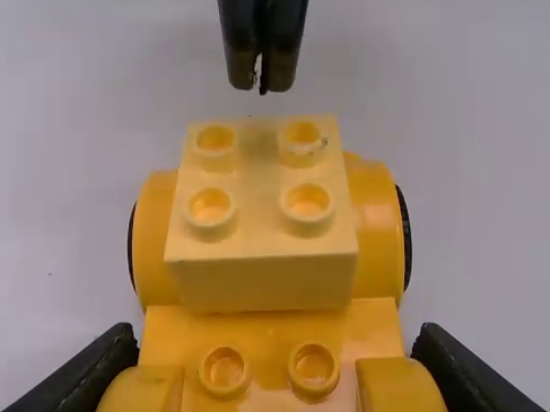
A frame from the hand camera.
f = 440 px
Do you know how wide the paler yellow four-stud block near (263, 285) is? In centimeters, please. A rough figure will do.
3 cm

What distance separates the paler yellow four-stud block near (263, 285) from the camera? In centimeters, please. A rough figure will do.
8 cm

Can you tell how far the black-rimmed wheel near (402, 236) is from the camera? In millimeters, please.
88 mm

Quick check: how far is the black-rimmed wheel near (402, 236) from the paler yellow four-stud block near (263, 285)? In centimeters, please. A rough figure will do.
3 cm

